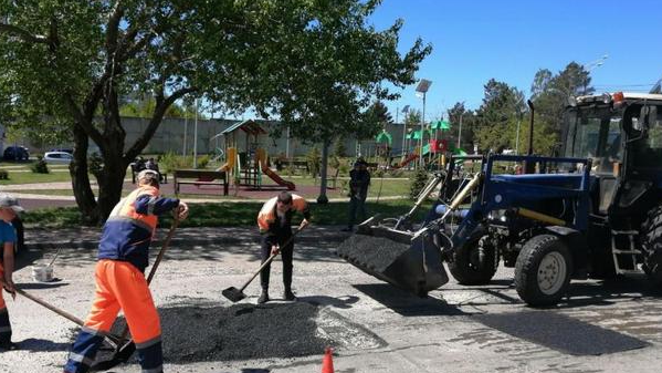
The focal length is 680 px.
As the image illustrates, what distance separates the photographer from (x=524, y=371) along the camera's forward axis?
233 inches

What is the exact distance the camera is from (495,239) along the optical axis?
29.8ft

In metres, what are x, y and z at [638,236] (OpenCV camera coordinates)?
(4.11, 0.67, 9.25)

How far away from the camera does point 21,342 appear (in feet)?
21.1

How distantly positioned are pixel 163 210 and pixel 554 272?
17.2ft

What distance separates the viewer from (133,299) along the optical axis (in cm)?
506

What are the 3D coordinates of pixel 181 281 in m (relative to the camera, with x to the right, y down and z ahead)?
(-2.11, 1.34, 9.58)

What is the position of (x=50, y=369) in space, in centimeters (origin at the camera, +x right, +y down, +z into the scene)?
(-238, 155, 571)

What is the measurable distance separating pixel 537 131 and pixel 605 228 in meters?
51.7

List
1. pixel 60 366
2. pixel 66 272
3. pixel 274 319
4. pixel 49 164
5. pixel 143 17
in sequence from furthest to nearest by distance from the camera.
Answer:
pixel 49 164 > pixel 143 17 > pixel 66 272 > pixel 274 319 > pixel 60 366

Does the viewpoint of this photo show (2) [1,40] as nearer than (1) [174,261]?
No

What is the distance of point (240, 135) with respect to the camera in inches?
1613

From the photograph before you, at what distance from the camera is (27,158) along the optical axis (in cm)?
6087

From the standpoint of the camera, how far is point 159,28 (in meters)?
13.6

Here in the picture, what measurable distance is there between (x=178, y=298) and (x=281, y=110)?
282 inches

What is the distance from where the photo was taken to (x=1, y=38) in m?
13.7

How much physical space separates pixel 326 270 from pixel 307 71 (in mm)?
4438

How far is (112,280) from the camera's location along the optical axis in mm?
5075

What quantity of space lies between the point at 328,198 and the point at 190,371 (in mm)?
18438

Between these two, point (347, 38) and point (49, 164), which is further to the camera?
point (49, 164)

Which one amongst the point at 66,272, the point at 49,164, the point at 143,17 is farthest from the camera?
the point at 49,164

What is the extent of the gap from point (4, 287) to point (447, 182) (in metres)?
5.69

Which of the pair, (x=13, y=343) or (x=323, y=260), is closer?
(x=13, y=343)
